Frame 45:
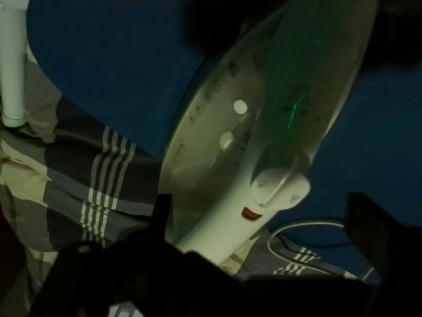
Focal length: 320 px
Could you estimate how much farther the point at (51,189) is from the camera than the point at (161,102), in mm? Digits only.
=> 144
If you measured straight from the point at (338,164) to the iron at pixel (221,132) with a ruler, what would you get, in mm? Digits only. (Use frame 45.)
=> 139
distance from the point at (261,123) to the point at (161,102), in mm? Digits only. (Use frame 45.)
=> 138
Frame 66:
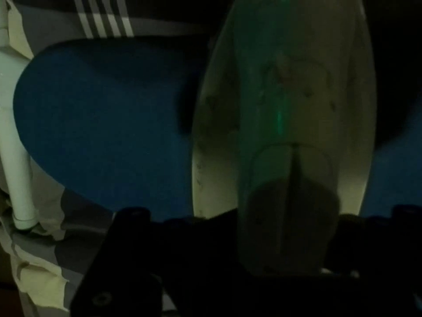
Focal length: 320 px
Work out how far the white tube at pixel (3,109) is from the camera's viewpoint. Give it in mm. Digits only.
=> 282
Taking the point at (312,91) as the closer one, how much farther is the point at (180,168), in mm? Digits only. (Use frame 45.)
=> 104
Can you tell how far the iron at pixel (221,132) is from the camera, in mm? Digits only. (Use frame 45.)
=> 232
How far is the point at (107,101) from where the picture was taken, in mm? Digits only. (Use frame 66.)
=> 224
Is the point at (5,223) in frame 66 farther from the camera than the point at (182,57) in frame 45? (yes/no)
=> Yes.
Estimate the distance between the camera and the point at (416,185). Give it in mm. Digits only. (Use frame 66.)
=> 223
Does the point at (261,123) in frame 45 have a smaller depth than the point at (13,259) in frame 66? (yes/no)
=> Yes.
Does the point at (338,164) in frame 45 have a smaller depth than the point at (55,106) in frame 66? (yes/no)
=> No.
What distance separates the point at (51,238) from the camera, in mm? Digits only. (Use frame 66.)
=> 349
